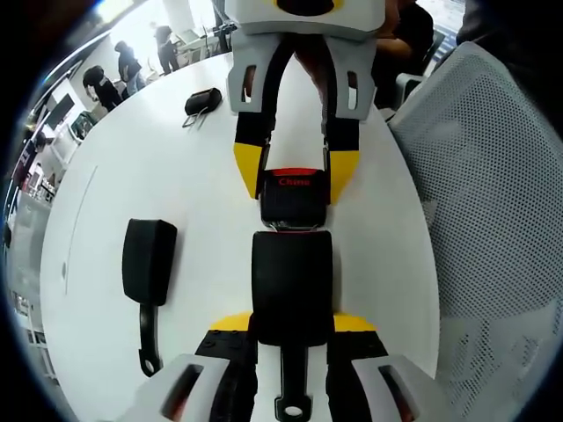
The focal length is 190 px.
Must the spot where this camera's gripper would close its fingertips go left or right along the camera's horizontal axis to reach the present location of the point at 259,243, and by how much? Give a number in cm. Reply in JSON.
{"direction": "left", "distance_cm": 2.2}

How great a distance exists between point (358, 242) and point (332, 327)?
0.075 meters

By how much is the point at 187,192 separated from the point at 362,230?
0.166 metres

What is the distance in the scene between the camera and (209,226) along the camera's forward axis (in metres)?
0.150

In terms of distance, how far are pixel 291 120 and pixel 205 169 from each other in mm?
111

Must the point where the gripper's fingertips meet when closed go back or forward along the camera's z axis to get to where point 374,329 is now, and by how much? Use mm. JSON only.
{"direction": "back", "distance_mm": 41}

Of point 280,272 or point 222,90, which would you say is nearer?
point 280,272

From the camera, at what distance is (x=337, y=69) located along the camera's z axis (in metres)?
0.088

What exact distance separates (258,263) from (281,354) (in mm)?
64

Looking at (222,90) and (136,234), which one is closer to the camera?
(136,234)

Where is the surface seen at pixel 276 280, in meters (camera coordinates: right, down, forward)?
(-0.008, 0.032, 0.103)

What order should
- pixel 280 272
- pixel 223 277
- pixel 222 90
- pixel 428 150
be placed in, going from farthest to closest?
pixel 222 90 > pixel 428 150 > pixel 223 277 > pixel 280 272

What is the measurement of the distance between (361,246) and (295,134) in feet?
0.430

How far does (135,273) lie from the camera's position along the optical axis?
4.32 inches

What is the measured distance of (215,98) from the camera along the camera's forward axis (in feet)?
0.689

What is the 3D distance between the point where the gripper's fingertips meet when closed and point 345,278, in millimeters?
44

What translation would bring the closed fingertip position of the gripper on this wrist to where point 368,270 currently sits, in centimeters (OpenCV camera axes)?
(5.6, -2.2, 1.6)

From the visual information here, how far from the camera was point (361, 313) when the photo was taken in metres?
0.121

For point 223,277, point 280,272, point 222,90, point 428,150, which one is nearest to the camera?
point 280,272

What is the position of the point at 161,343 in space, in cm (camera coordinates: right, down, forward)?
(-11.7, 10.9, 11.3)

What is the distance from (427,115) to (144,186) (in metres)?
0.345

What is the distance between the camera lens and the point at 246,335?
0.076 m

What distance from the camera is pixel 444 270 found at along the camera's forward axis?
0.444ft

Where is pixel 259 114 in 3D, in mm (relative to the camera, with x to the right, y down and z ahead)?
(-21, -74, 110)

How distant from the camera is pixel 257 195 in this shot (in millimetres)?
152

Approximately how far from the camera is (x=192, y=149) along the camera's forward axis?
0.607 feet

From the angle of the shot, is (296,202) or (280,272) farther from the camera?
(296,202)
